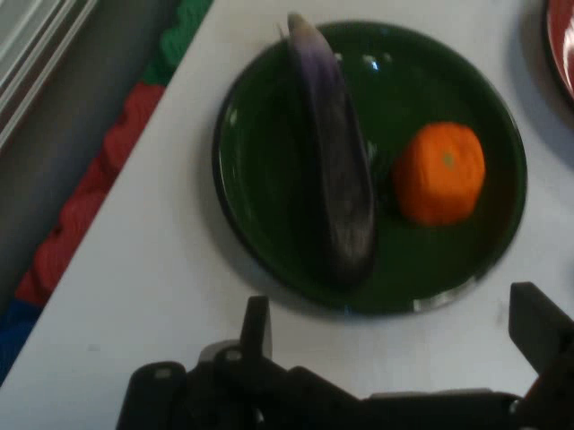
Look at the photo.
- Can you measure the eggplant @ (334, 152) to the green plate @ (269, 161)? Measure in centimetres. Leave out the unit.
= 5.8
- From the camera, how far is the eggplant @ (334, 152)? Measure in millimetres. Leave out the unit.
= 368
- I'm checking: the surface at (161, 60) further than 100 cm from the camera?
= no
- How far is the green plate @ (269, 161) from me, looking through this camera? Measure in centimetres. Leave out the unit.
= 40.3
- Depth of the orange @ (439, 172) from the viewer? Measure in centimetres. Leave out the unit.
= 36.9
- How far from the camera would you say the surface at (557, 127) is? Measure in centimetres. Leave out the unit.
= 43.7
